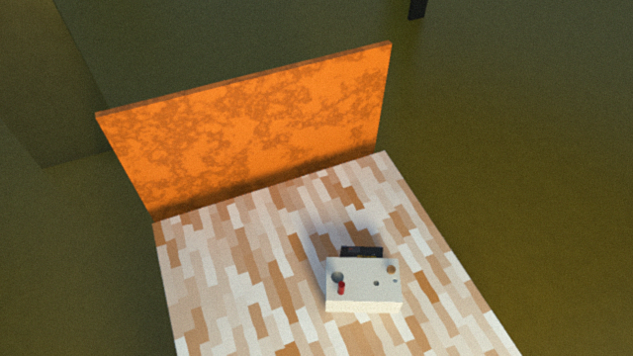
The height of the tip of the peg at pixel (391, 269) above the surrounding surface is 8mm.
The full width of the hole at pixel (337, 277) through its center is 34mm.
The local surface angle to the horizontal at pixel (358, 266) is 0°.
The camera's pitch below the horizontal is 52°.
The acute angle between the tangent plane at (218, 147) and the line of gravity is 0°.
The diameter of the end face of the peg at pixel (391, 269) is 23mm.
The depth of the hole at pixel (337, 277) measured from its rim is 64mm.
